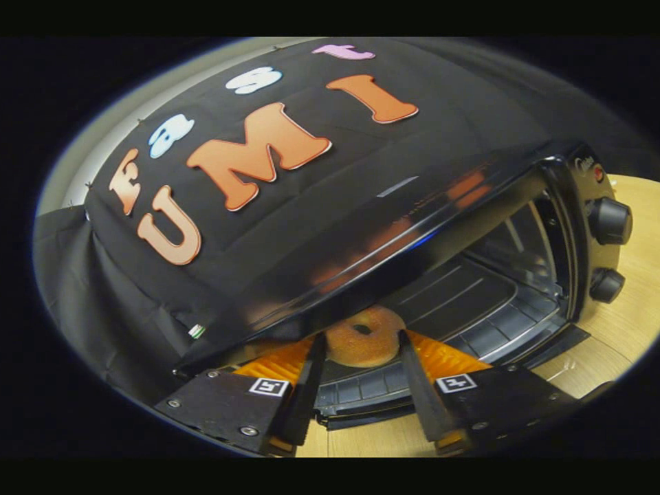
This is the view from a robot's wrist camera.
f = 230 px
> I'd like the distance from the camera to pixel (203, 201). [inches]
approximately 24 inches
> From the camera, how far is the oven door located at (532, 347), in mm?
approximately 114 millimeters
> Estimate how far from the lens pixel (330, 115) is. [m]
approximately 0.52 meters
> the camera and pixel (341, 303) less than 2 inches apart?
no
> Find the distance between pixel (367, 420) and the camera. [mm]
approximately 173 millimeters
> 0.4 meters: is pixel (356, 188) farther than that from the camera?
yes
